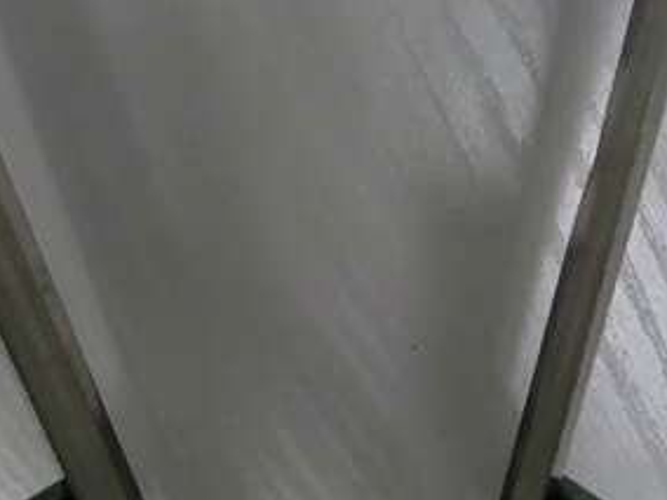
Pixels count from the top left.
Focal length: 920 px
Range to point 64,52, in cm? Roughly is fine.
13 centimetres.
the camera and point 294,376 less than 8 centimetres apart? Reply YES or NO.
NO.
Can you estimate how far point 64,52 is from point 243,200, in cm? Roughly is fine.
3 centimetres.
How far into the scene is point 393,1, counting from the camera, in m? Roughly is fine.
0.13 metres.
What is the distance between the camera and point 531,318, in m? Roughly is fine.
0.14 metres.
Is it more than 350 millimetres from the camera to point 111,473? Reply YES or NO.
NO.
